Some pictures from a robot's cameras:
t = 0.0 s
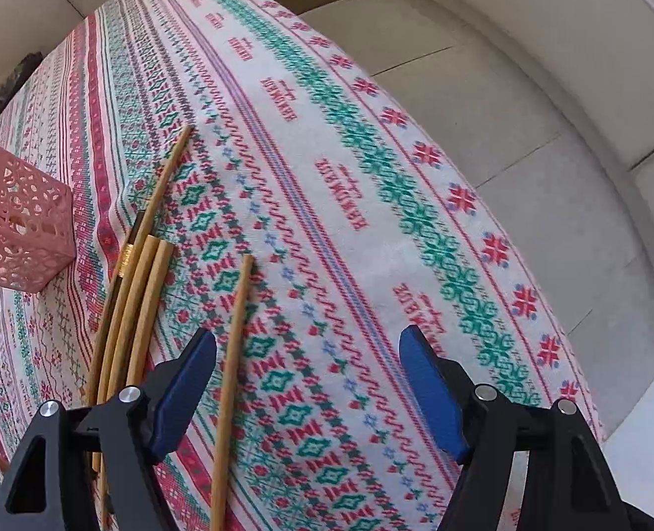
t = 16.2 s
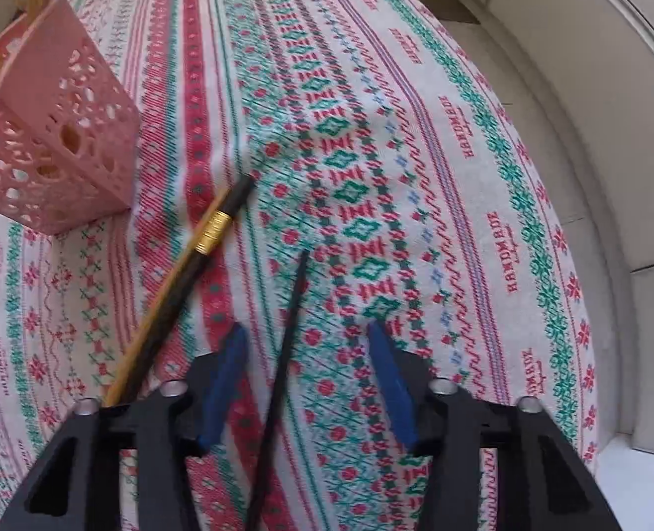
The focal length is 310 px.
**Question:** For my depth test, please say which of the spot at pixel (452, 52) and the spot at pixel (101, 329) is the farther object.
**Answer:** The spot at pixel (452, 52)

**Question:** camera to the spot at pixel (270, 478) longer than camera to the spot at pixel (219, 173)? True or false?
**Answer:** False

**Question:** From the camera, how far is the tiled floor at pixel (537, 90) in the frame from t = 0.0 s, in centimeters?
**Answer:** About 46.8 cm

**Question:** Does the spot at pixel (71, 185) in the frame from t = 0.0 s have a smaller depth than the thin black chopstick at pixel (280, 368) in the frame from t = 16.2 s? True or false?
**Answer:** False

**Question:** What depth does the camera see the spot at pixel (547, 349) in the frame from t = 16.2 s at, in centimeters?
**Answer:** About 12.7 cm

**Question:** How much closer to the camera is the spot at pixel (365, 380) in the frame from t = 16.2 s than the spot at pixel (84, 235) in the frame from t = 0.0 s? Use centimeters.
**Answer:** 4.4 cm

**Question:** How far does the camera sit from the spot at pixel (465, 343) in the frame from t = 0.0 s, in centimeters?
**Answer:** About 12.2 cm

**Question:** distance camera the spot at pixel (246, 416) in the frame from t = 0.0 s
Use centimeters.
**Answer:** About 13.0 cm

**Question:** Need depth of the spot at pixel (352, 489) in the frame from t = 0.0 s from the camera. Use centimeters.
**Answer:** About 11.6 cm

